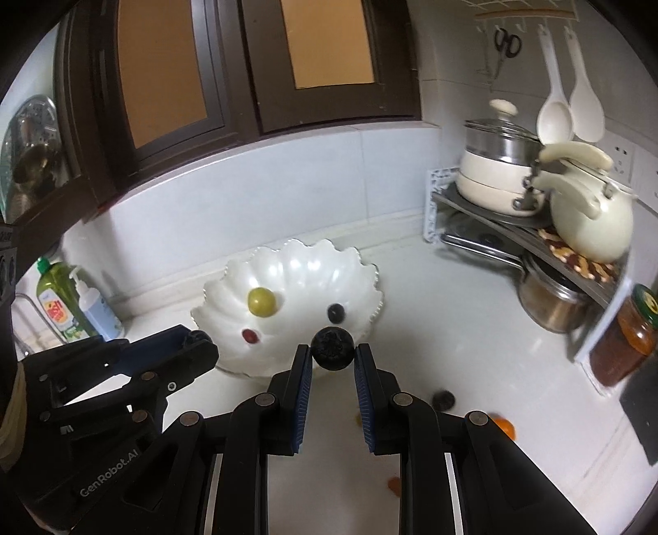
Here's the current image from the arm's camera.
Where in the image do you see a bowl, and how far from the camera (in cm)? column 296, row 263, 46.0 cm
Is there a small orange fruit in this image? yes
